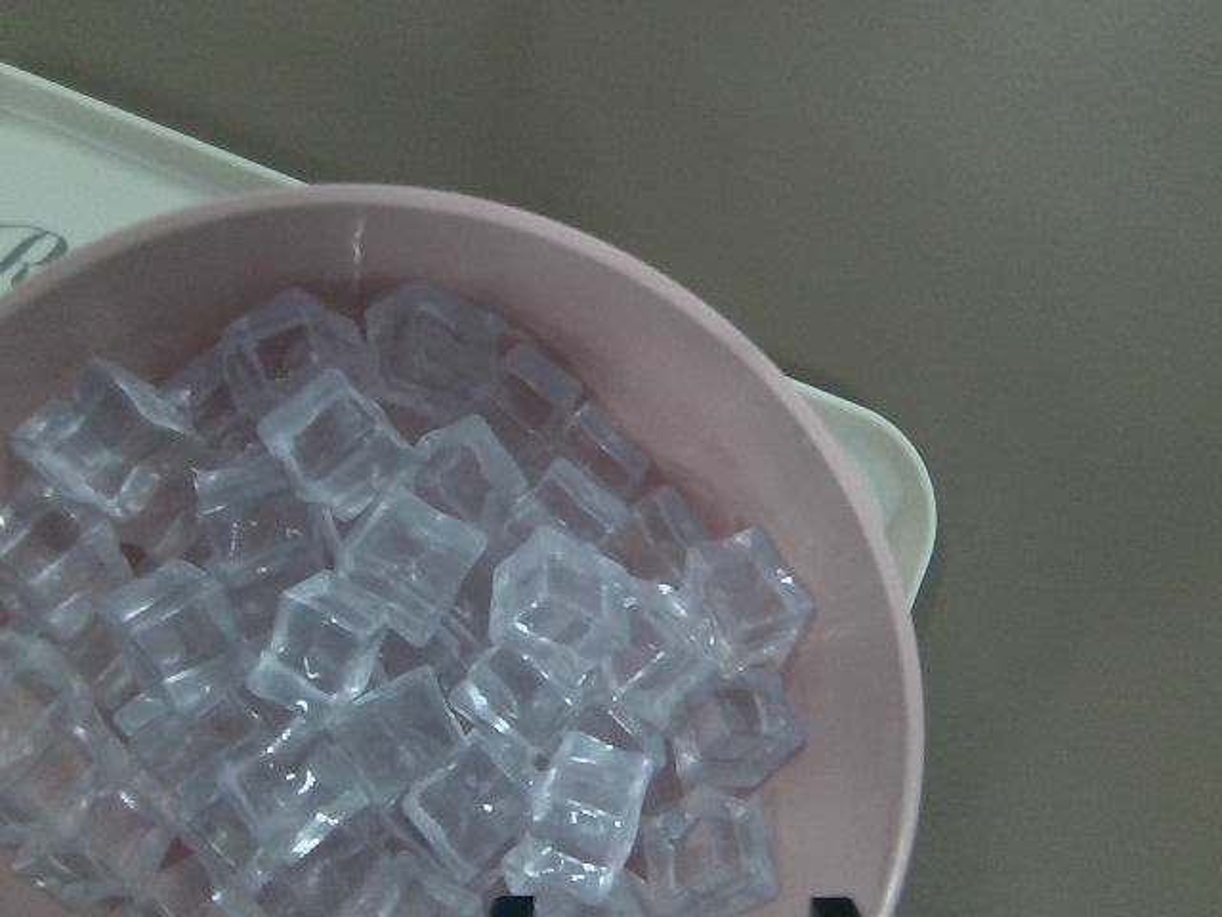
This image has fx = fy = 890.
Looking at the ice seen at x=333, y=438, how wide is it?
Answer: 23 mm, roughly.
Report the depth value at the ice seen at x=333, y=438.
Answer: That's 188 mm.
